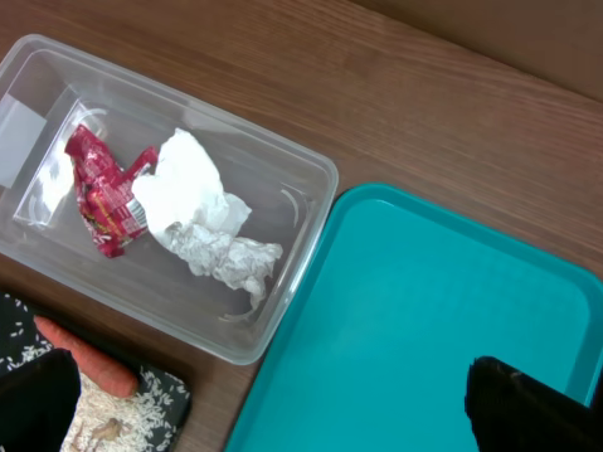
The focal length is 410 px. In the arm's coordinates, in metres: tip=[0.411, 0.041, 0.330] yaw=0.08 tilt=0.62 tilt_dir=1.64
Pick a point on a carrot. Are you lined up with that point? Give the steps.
Carrot: at (106, 372)
Spot straight below the gripper: (269, 314)
Offset right in the picture ≈ -0.158 m
Offset up in the picture ≈ -0.061 m
Picture right, in the arm's axes = (cos(yaw), sin(yaw)) = (cos(0.08), sin(0.08)) = (0.997, 0.080)
Picture up, in the arm's axes = (-sin(yaw), cos(yaw)) = (-0.080, 0.997)
Move = offset right × picture right + offset up × picture up = -0.158 × (0.997, 0.080) + (-0.061) × (-0.080, 0.997) = (-0.153, -0.073) m
New position = tip + move = (0.411, 0.041) + (-0.153, -0.073) = (0.258, -0.032) m
Length of the move = √((-0.153)² + (-0.073)²) = 0.170 m
Lined up (within 0.02 m)? 0.170 ≥ 0.02, so no
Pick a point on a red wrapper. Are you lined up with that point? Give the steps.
Red wrapper: at (112, 212)
Spot straight below the gripper: (269, 314)
Offset right in the picture ≈ -0.158 m
Offset up in the picture ≈ 0.096 m
Picture right, in the arm's axes = (cos(yaw), sin(yaw)) = (cos(0.08), sin(0.08)) = (0.997, 0.080)
Picture up, in the arm's axes = (-sin(yaw), cos(yaw)) = (-0.080, 0.997)
Move = offset right × picture right + offset up × picture up = -0.158 × (0.997, 0.080) + 0.096 × (-0.080, 0.997) = (-0.165, 0.083) m
New position = tip + move = (0.411, 0.041) + (-0.165, 0.083) = (0.246, 0.124) m
Length of the move = √((-0.165)² + 0.083²) = 0.185 m
Lined up (within 0.02 m)? 0.185 ≥ 0.02, so no
